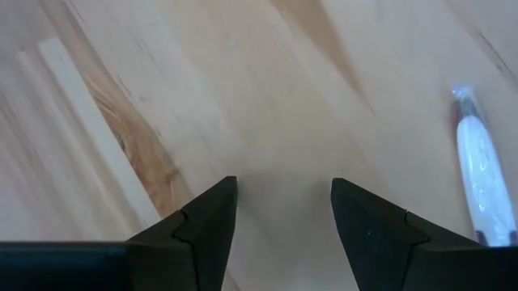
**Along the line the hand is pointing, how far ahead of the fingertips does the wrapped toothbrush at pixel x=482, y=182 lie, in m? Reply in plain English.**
Only counting the approach direction, the wrapped toothbrush at pixel x=482, y=182 is forward of the fingertip plane by 0.007 metres.

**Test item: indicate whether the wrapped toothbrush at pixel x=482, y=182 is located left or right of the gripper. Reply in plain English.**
To center on the wrapped toothbrush at pixel x=482, y=182, the arm must translate right.

